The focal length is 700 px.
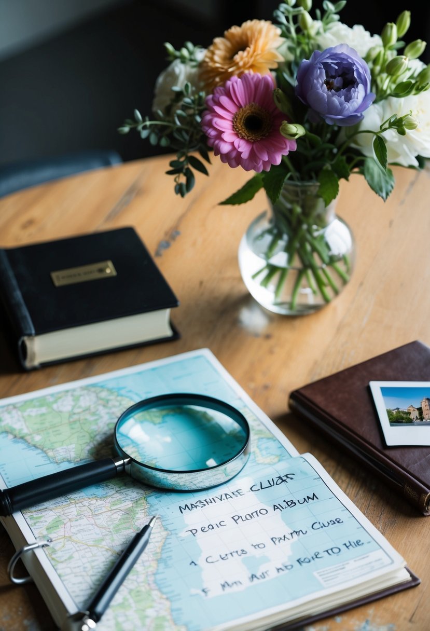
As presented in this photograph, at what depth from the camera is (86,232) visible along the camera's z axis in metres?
1.32

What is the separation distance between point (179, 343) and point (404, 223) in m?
0.54

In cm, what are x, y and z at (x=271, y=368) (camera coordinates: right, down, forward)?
(8, 8, 103)

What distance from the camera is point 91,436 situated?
0.86 metres

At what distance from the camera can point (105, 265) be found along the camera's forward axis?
1.11 m

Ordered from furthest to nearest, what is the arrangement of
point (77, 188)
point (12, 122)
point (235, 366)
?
point (12, 122)
point (77, 188)
point (235, 366)

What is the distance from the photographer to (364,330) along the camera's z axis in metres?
1.09

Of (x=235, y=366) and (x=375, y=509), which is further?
(x=235, y=366)

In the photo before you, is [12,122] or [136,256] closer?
[136,256]

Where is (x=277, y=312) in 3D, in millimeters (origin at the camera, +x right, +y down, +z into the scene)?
(100, -5, 1120)

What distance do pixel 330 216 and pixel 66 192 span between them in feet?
2.05

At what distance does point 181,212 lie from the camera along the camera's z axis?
1366mm

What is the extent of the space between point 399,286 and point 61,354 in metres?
0.57

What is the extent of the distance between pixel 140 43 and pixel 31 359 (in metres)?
3.69

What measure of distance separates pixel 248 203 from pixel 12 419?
27.7 inches

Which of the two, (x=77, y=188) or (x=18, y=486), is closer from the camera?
(x=18, y=486)

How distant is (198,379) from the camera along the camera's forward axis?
37.8 inches

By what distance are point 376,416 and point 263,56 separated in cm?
48

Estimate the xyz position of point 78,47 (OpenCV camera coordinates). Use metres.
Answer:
(-0.84, -1.65, 4.31)

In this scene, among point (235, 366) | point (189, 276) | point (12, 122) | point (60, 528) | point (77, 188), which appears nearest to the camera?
point (60, 528)

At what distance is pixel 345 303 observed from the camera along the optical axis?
1.14 metres

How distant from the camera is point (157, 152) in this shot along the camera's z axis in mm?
3445

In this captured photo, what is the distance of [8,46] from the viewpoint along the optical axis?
4.21 m
